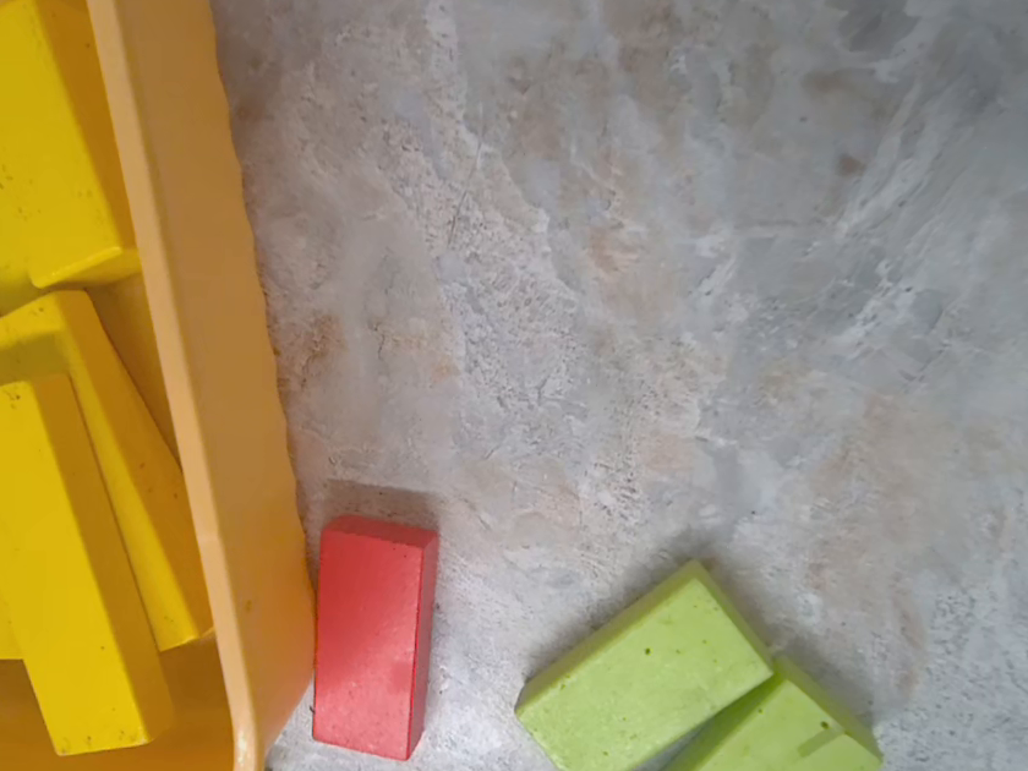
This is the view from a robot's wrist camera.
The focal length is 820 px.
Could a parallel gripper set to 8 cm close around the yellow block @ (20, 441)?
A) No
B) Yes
B) Yes
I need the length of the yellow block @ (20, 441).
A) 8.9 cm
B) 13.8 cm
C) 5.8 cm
A) 8.9 cm
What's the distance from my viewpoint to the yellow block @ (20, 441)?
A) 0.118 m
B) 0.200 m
B) 0.200 m
